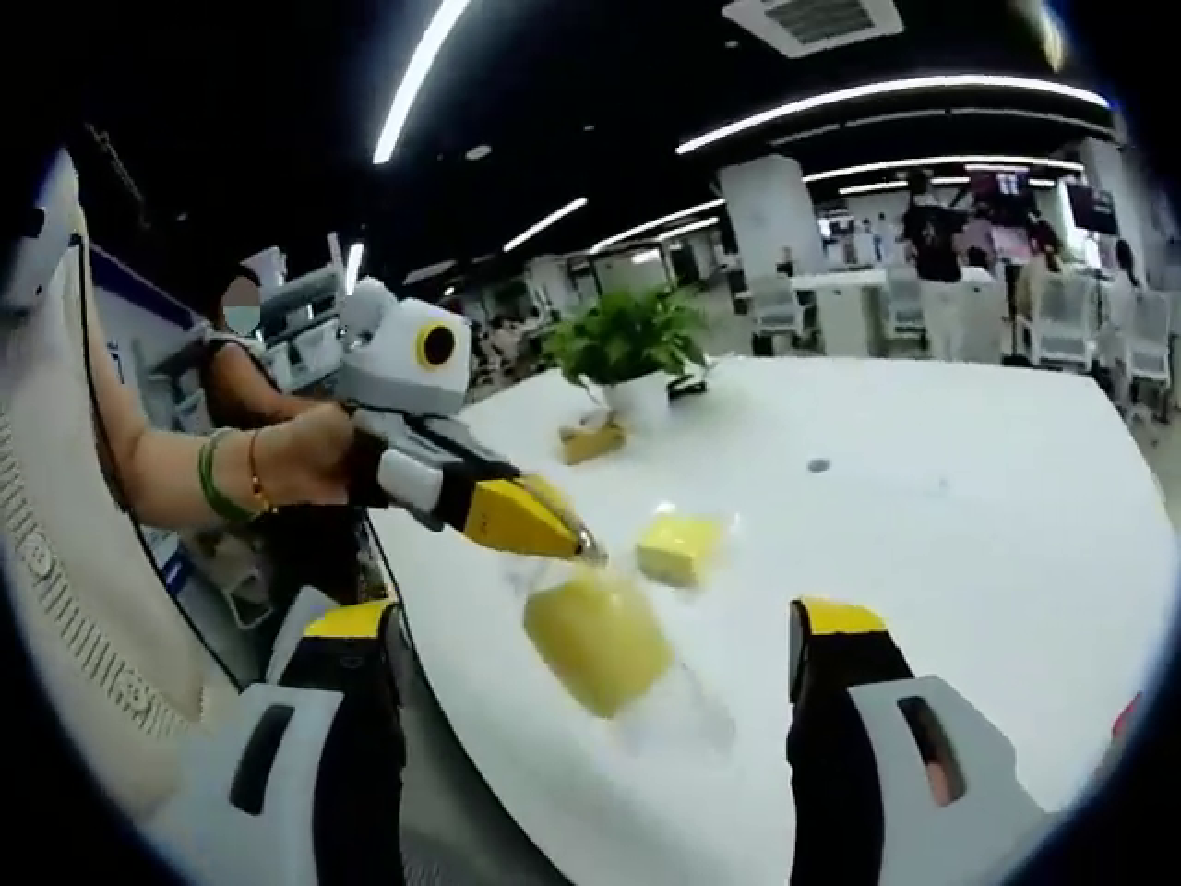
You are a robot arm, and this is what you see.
In pixel coordinates where y counts downward from the top row, which of the green plant or the yellow silicone block at (678, 545) has the smaller y value?
Answer: the green plant
Scanning the photo from top to bottom, which of the green plant or the yellow silicone block at (678, 545) would you reach first?
Answer: the green plant
Using a heat-style depth colormap where near is light and far is dark, would the yellow silicone block at (678, 545) or the green plant be the darker patch? Answer the green plant or the yellow silicone block at (678, 545).
Answer: the green plant
With the yellow silicone block at (678, 545) in the right hand and the green plant in the left, each pinched across its width, which hand has the larger gap between its fingers, right arm or left arm?
Answer: left arm
